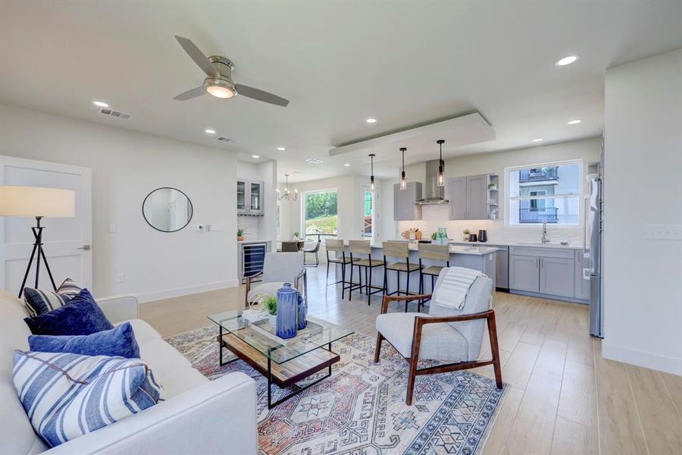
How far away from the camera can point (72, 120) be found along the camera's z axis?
395cm

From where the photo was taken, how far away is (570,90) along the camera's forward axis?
3.11 m

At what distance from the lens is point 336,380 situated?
2.29 m

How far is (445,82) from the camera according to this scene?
2.92 m

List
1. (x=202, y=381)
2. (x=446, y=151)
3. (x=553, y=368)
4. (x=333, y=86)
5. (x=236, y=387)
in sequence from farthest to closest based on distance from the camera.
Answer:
1. (x=446, y=151)
2. (x=333, y=86)
3. (x=553, y=368)
4. (x=202, y=381)
5. (x=236, y=387)

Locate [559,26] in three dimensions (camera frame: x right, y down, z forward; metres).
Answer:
(1.60, -1.47, 2.10)

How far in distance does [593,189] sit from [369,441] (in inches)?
140

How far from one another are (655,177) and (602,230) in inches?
26.0

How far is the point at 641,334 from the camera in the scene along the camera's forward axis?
2531 millimetres

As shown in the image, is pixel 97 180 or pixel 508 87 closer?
pixel 508 87

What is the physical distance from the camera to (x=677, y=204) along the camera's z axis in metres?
2.38

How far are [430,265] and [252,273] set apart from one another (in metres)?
3.85

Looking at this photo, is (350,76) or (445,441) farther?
(350,76)

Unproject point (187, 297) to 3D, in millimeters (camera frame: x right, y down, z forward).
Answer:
(-2594, 1185, 4840)

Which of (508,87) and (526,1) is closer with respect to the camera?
(526,1)

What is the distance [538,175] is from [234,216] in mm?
5979

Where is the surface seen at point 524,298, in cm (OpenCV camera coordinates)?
(303, 117, 474)

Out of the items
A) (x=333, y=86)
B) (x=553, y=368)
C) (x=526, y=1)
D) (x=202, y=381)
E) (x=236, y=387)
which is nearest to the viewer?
(x=236, y=387)

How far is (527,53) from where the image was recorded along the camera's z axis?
243cm

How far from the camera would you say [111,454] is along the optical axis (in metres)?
0.81

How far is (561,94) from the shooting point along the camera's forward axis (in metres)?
3.20

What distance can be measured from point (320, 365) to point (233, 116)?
3299 millimetres

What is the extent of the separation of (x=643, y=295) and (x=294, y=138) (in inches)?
182
